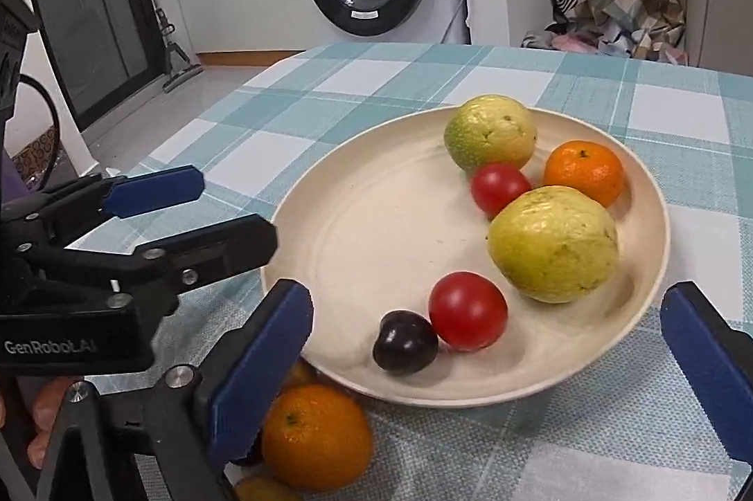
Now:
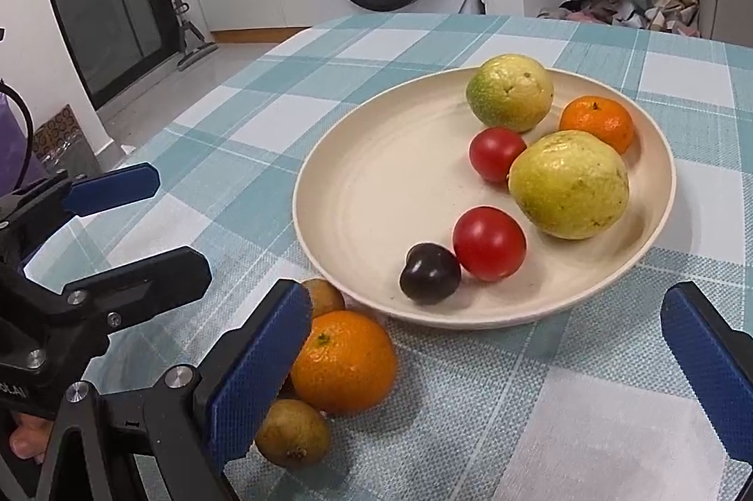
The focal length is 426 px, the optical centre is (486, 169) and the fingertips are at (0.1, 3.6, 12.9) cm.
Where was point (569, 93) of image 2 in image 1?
[553, 135]
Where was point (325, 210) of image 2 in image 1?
[296, 267]
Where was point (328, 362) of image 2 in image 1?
[300, 440]
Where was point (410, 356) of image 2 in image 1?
[386, 429]
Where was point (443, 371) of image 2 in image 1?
[422, 445]
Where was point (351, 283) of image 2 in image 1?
[322, 352]
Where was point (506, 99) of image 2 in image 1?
[485, 145]
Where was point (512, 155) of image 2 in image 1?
[493, 208]
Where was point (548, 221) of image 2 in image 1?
[530, 286]
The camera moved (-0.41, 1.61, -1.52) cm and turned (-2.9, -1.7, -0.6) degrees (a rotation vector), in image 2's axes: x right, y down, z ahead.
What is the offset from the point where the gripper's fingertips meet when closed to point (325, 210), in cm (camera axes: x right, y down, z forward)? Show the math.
In image 1: (296, 267)
Lens distortion: too large to triangulate
Depth ≈ 21.6 cm
Right of the camera ≈ -8.7 cm
Down from the camera ≈ 2.2 cm
From the fingertips = (right, down, depth) - fingertips = (-8.7, 2.2, 21.6) - (0.1, 3.6, 12.9) = (-8.8, -1.4, 8.7) cm
Would the fingertips close on that exact spot? no
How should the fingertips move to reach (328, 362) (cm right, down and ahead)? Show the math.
In image 1: (300, 440)
Lens distortion: too large to triangulate
Depth ≈ 12.6 cm
Right of the camera ≈ -5.3 cm
Down from the camera ≈ 6.5 cm
From the fingertips = (right, down, depth) - fingertips = (-5.3, 6.5, 12.6) - (0.1, 3.6, 12.9) = (-5.4, 2.9, -0.3) cm
Would the fingertips close on that exact spot? no
